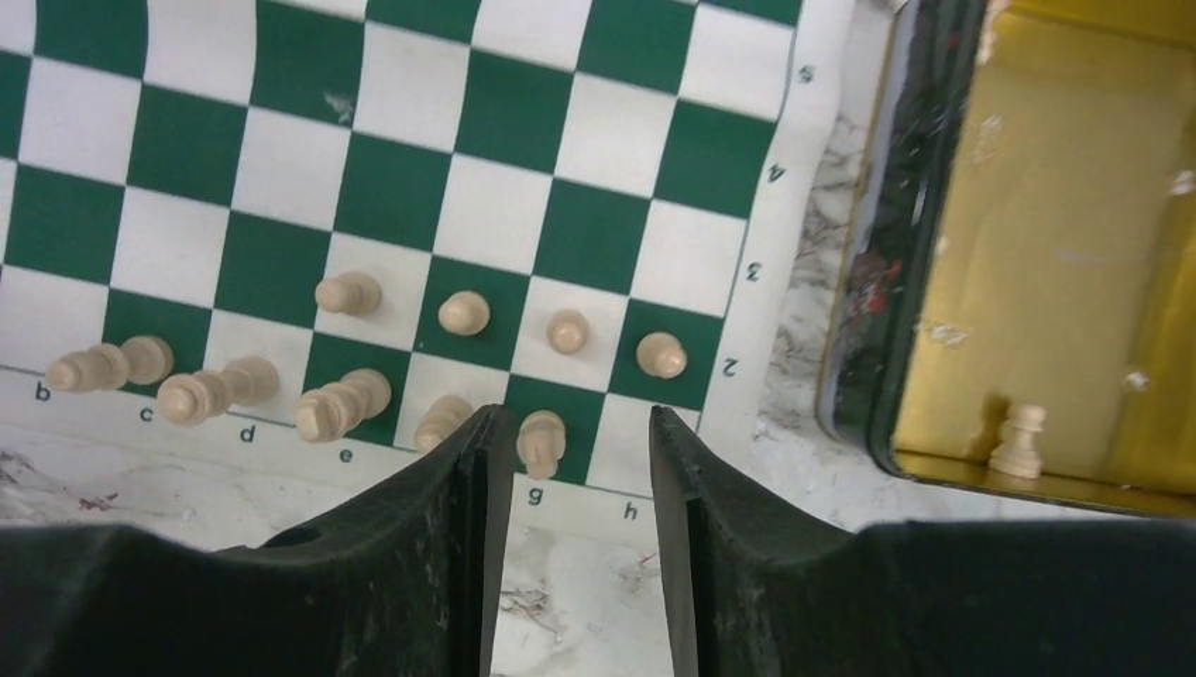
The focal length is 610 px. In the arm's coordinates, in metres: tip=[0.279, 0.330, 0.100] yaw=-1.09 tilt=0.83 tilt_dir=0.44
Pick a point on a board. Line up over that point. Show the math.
Board: at (546, 154)
Going straight down, the gripper lands at: (579, 382)
Error right in the image ~ -0.012 m
Error up in the image ~ 0.084 m
Image right, in the arm's axes = (cos(yaw), sin(yaw)) = (cos(-1.09), sin(-1.09)) = (0.462, -0.887)
Image up, in the arm's axes = (-sin(yaw), cos(yaw)) = (0.887, 0.462)
Move = error right * image right + error up * image up = -0.012 * (0.462, -0.887) + 0.084 * (0.887, 0.462) = (0.069, 0.049) m
Target = tip + move = (0.279, 0.330) + (0.069, 0.049) = (0.348, 0.379) m
Distance to move = sqrt(0.069**2 + 0.049**2) = 0.085 m
Lined up before moving (within 0.02 m)? 0.085 >= 0.02, so no
